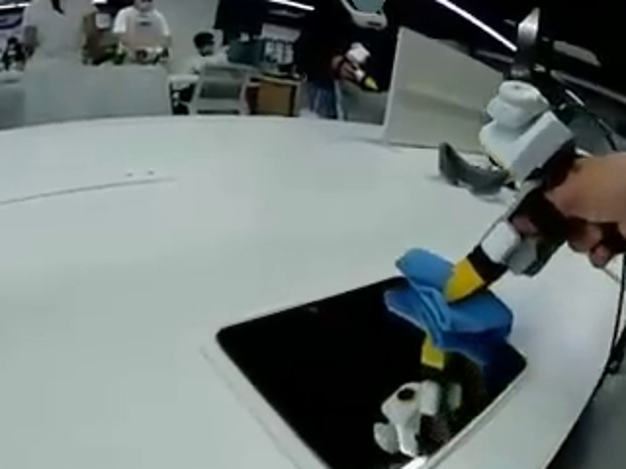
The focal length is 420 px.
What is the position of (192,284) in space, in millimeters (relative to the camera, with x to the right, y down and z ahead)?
(-112, 45, 373)

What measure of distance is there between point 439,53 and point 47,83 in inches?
47.96

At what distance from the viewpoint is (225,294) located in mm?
368

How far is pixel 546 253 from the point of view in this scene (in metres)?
0.320

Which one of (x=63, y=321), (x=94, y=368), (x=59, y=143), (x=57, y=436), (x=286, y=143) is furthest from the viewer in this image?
(x=286, y=143)

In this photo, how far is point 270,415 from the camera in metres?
0.239

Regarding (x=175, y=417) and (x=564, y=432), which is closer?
(x=175, y=417)

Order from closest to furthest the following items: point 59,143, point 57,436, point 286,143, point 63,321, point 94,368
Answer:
point 57,436, point 94,368, point 63,321, point 59,143, point 286,143

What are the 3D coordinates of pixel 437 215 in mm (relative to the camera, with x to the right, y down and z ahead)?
(229, -40, 743)

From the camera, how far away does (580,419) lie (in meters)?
0.288

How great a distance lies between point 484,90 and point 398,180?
30.19 inches

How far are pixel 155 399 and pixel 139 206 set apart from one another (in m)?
0.379

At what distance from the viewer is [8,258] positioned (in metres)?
0.363

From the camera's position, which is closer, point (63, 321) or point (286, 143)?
point (63, 321)

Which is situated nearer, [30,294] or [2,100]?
[30,294]

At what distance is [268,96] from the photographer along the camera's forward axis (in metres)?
3.225

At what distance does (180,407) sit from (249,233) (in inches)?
11.85

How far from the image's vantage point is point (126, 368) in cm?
25.3

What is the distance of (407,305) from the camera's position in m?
0.378

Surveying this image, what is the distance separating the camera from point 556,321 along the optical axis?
45.2 centimetres

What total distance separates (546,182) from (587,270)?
529 millimetres

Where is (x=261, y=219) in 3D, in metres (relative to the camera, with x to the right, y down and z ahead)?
(-0.070, -0.020, 0.563)

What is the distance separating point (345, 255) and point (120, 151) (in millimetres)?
592
